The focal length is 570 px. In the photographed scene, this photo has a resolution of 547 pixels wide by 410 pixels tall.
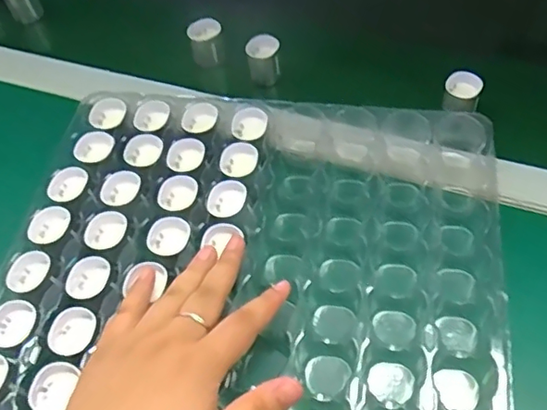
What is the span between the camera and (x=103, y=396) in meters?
0.301

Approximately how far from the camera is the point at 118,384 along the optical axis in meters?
0.303

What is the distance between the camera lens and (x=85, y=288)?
1.309ft

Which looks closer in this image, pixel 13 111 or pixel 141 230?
pixel 141 230

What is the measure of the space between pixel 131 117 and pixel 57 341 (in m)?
0.184

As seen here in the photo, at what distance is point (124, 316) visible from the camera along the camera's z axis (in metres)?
0.351

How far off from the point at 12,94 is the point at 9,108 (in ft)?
0.085

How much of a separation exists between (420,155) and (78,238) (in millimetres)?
251

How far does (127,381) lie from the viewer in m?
0.302

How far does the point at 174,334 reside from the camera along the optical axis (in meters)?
0.329

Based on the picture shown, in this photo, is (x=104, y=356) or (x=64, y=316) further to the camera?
(x=64, y=316)

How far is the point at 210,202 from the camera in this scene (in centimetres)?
41.5

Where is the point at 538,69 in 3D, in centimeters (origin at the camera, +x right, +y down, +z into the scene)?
(52.7, -26.9, 109.8)

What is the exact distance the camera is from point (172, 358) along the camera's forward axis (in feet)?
1.022

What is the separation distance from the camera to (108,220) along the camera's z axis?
413mm

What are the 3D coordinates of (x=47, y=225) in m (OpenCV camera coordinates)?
(-0.161, 0.015, 0.422)

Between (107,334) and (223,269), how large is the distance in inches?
3.03

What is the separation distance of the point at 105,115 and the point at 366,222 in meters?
0.227

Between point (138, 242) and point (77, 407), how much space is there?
4.77 inches

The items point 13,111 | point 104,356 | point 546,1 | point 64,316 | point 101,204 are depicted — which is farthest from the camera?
point 546,1

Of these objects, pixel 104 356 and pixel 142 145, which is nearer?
pixel 104 356

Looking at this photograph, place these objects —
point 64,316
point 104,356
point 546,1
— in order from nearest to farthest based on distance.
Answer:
1. point 104,356
2. point 64,316
3. point 546,1

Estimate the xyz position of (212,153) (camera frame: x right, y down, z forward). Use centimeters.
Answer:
(-4.6, -3.9, 43.4)
